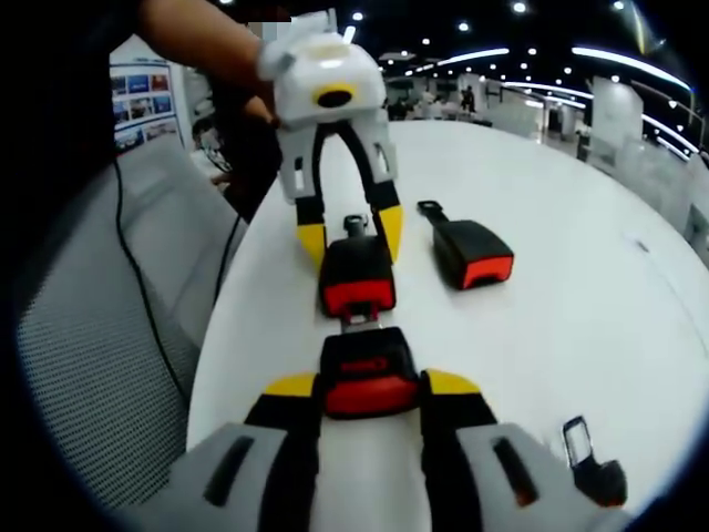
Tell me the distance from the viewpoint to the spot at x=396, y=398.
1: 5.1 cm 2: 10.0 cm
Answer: 2
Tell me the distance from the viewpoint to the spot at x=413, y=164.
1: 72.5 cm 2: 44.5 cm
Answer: 2
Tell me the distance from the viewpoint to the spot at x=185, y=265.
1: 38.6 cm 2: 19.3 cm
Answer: 2
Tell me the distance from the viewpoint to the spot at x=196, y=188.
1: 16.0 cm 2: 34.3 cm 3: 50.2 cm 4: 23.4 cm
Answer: 4
